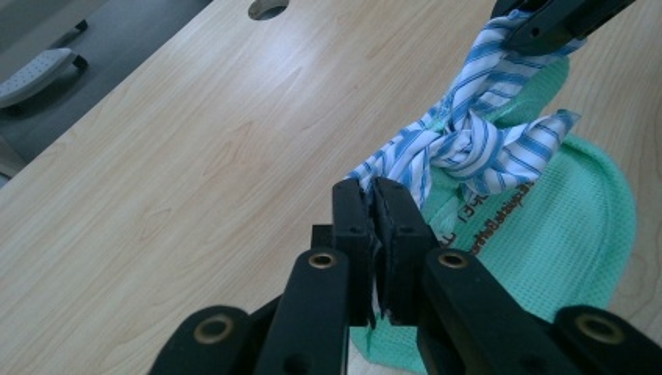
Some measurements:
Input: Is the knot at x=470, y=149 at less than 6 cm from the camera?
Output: no
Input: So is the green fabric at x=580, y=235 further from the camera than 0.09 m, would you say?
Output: yes
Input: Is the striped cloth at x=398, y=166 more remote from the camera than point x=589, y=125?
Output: no
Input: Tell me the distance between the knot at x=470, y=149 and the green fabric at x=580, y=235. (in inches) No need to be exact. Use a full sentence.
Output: The distance separating the knot at x=470, y=149 and the green fabric at x=580, y=235 is roughly 5 in.
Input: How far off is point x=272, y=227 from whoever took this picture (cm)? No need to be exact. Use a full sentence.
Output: Point x=272, y=227 appears at a camera distance of 24 cm.
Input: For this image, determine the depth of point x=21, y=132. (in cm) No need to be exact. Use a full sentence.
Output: Along the camera's viewing axis, point x=21, y=132 is 131 cm out.
